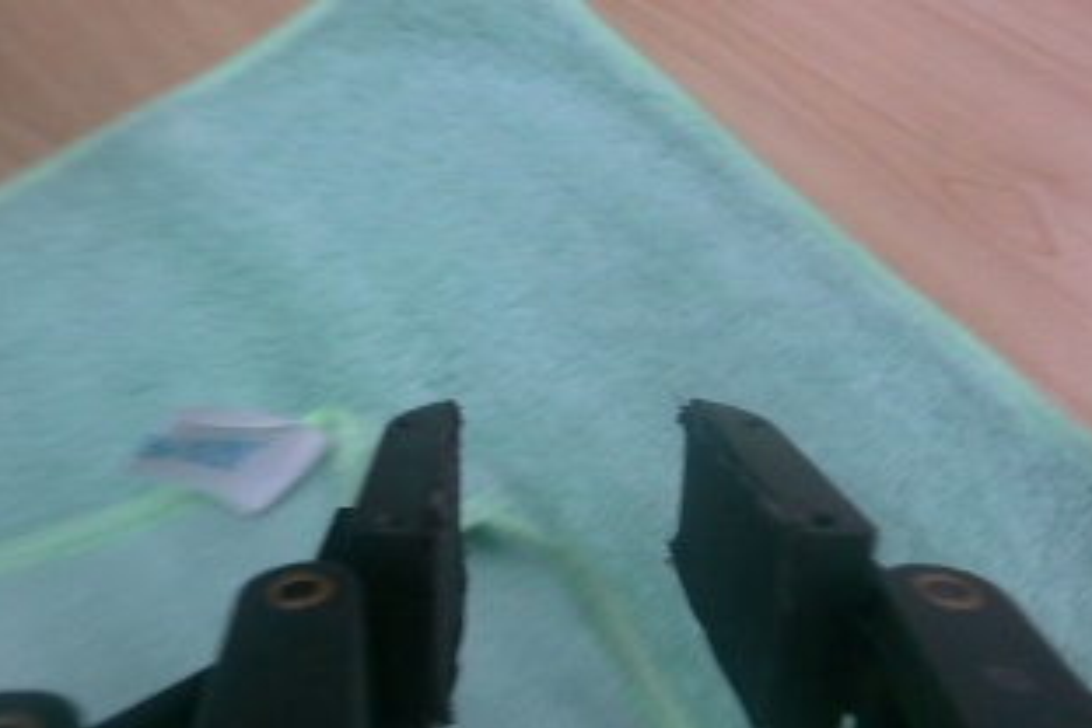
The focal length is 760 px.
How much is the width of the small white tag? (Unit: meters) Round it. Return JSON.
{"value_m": 0.02}
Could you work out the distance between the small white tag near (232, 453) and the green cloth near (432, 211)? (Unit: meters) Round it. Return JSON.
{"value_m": 0.08}
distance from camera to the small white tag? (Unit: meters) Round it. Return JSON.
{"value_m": 0.16}
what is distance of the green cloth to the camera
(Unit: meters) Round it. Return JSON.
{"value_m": 0.19}
